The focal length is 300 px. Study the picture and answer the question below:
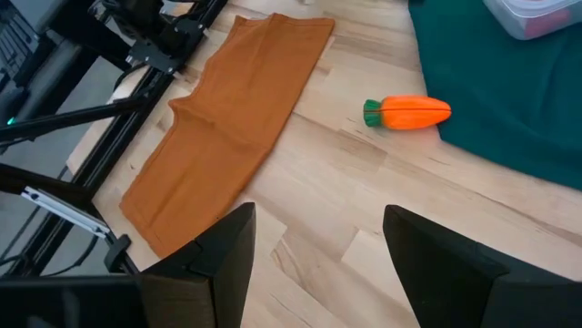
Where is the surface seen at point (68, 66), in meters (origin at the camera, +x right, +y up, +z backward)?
(-0.599, 0.271, -0.796)

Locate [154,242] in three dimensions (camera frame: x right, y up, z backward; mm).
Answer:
(-213, -120, -465)

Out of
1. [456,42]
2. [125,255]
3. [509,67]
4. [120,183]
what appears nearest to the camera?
[509,67]

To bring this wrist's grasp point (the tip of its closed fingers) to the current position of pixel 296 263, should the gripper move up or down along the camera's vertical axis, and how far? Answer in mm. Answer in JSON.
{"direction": "down", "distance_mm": 96}

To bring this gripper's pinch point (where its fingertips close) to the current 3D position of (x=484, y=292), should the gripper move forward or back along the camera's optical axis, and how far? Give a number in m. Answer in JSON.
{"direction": "back", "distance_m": 0.047}

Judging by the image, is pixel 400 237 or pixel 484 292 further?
pixel 400 237

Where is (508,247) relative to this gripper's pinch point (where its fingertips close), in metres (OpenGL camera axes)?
(0.188, -0.054, -0.156)

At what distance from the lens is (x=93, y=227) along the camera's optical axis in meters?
0.53

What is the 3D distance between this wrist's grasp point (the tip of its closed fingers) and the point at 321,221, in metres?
0.25

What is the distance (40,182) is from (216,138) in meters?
0.34

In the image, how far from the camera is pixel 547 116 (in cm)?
28.0

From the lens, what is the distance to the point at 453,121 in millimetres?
318

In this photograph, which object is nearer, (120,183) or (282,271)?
(282,271)

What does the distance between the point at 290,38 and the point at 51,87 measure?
28.13 inches

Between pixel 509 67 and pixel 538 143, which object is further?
pixel 509 67

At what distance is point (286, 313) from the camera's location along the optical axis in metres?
0.34

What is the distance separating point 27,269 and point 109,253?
0.815ft

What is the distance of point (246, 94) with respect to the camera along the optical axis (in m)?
0.49

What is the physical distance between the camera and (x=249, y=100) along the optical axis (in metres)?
0.48

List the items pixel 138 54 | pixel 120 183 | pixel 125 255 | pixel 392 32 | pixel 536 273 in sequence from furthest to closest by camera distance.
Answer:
pixel 138 54, pixel 120 183, pixel 125 255, pixel 392 32, pixel 536 273

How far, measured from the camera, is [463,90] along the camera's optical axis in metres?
0.32

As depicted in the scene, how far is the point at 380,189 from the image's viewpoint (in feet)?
1.10

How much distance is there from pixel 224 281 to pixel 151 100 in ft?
2.03

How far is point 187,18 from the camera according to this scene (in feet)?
2.04

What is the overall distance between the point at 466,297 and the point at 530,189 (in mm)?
276

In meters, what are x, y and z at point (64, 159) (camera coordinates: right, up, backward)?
(-0.552, 0.017, -0.720)

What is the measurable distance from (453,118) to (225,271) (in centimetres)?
32.5
